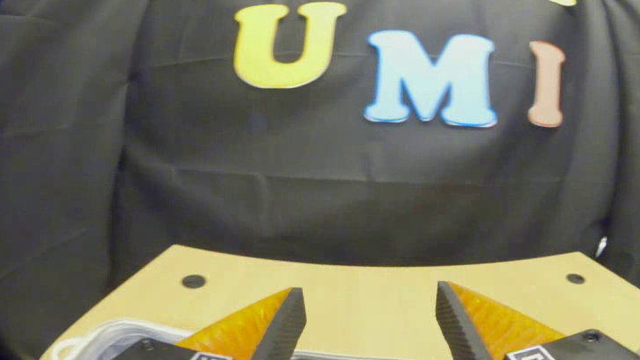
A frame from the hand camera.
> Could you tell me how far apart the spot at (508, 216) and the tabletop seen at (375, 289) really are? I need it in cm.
60.1 centimetres
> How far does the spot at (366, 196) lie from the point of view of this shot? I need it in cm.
85.8 centimetres
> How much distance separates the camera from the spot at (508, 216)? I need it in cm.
80.7 centimetres
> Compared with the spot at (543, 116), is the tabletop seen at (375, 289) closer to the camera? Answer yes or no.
Yes
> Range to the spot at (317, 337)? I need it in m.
0.401 metres
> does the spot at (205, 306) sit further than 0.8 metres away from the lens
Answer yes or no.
No
